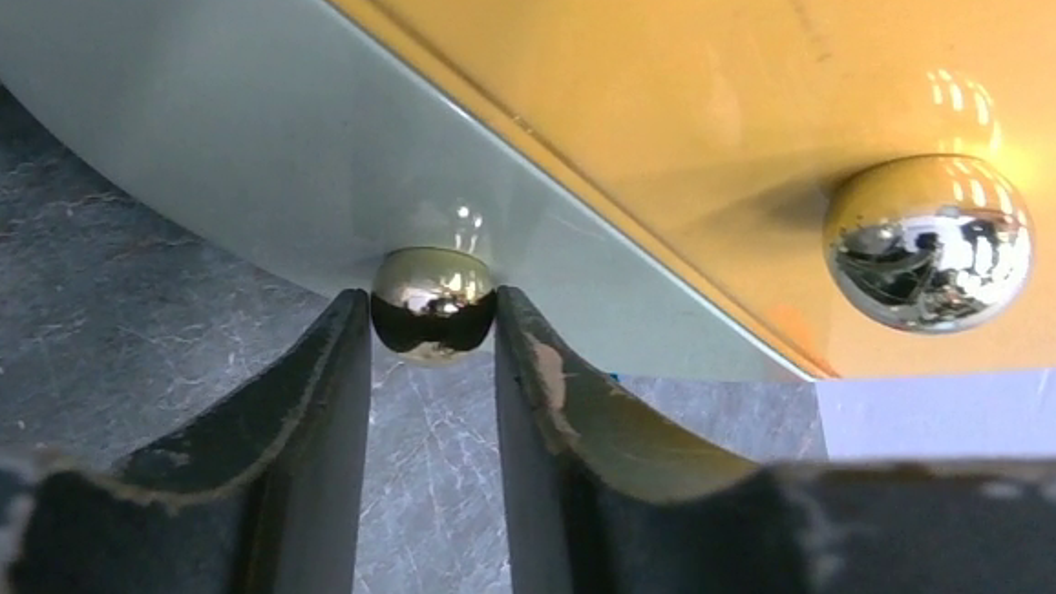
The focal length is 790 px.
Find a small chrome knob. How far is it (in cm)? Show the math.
Pixel: (925, 216)
Edge pixels: (928, 156), (928, 331)
Size in the image = 331 − 156 = 175 px
Actual size ≈ 2.2 cm
Depth = focal length × actual size / size in the image = 790 × 2.2 / 175 = 9.9 cm
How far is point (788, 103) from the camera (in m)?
0.086
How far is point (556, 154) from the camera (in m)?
0.101
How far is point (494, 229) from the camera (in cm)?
12.4
